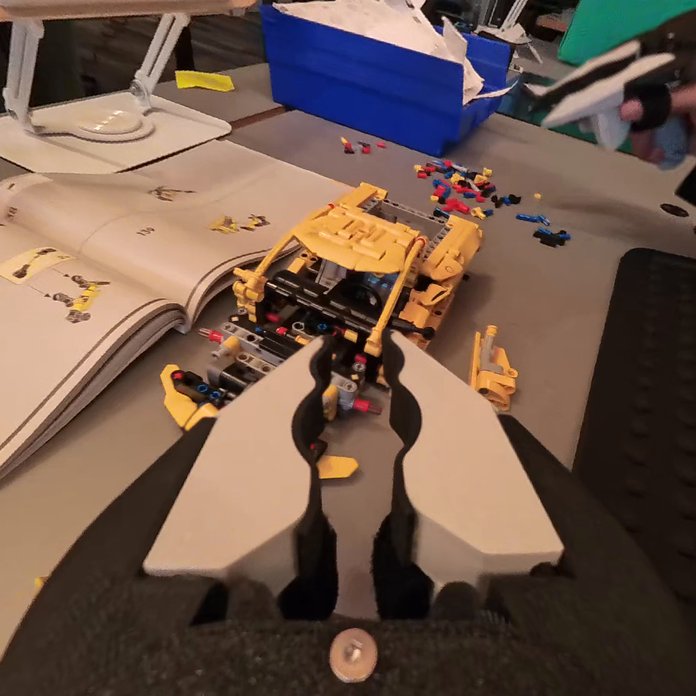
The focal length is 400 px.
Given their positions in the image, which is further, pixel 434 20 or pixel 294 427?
pixel 434 20

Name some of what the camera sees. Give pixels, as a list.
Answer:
- car (351, 274)

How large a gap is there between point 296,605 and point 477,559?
13.0 cm

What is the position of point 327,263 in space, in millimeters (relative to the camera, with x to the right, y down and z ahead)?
(-14, -56, 284)

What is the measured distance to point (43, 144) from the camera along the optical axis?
0.419m

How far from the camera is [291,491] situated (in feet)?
0.244

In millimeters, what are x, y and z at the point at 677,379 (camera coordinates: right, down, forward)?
(215, 22, 254)

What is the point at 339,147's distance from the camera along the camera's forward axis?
0.519m

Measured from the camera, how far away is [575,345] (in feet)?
0.993

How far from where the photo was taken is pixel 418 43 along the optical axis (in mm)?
537

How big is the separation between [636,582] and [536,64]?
4.542 feet

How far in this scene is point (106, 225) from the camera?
0.294 metres

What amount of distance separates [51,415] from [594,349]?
0.348 metres

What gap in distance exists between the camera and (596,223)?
0.460 m

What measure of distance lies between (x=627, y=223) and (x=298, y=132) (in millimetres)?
415

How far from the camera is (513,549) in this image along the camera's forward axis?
63mm

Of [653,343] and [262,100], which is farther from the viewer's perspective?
[262,100]

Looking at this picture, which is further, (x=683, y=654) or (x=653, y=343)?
(x=653, y=343)
